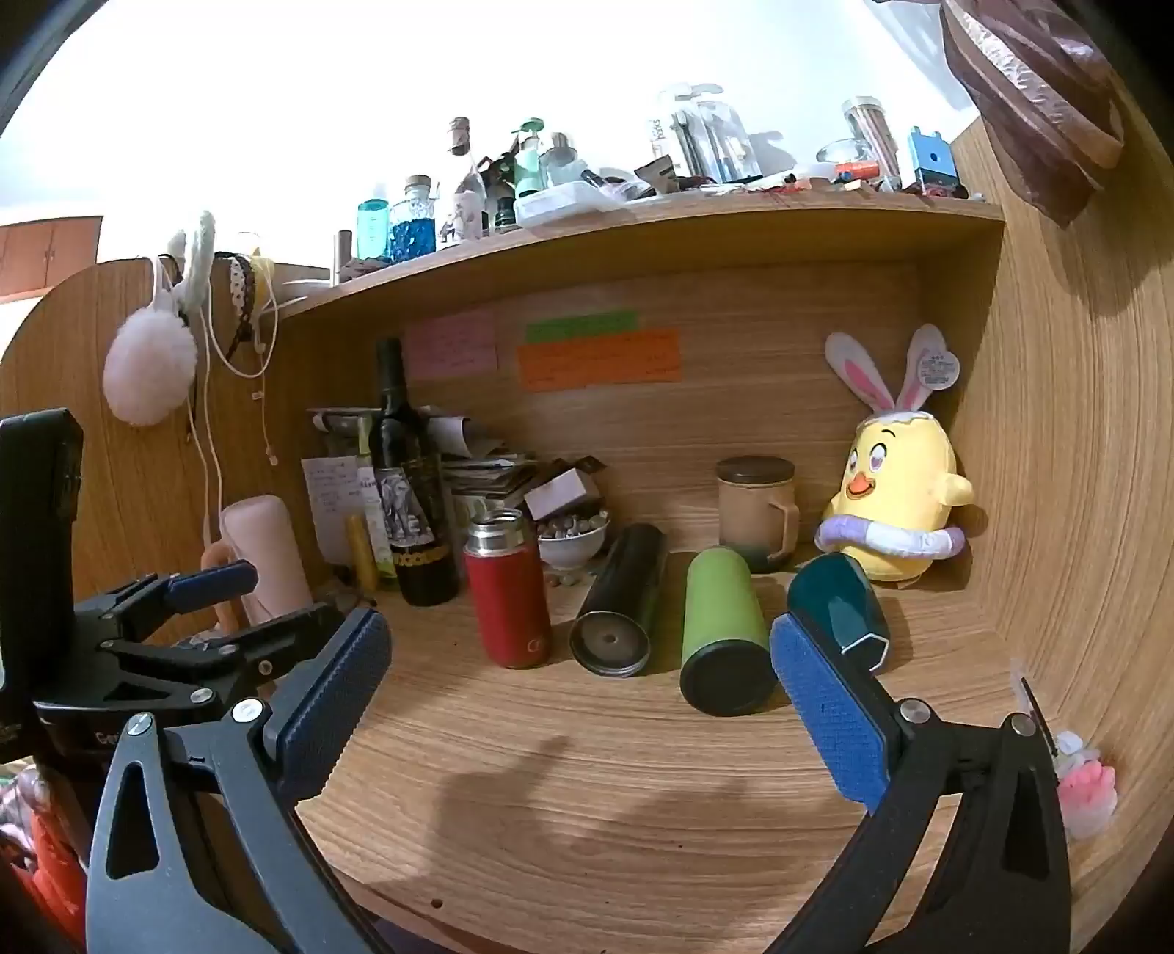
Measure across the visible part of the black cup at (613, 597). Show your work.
Physical size: about 5.8 cm
Edges: (587, 593), (656, 605)
Size in the image = sqrt((656 - 587)^2 + (605 - 593)^2) = 70 px
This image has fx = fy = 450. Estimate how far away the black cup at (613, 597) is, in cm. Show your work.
Distance from the camera = focal length * physical size / size in the image = 450 * 5.8 / 70 = 37.3 cm
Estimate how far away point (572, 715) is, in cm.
29.9
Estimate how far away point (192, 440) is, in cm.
35.5
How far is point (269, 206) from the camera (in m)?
0.648
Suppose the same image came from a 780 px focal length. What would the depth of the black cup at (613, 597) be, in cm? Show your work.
Distance from the camera = focal length * physical size / size in the image = 780 * 5.8 / 70 = 64.6 cm
